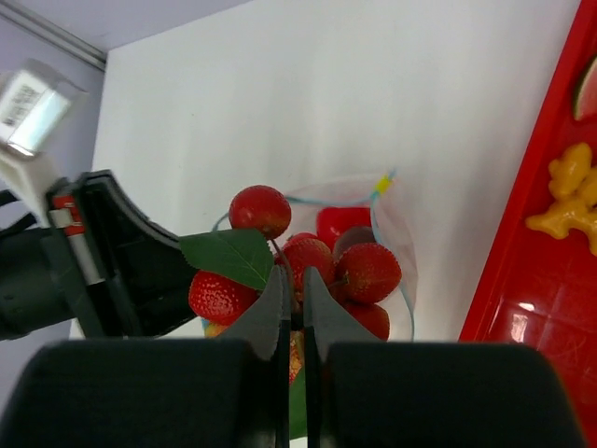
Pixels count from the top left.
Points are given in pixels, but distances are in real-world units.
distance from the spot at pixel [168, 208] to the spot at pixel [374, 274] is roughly 51.0 cm
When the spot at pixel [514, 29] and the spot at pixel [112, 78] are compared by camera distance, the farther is the spot at pixel [112, 78].
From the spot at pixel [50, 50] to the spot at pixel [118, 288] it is 74.2 cm.
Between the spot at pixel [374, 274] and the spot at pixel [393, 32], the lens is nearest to the spot at pixel [374, 274].
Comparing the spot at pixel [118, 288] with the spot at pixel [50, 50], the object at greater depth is the spot at pixel [50, 50].
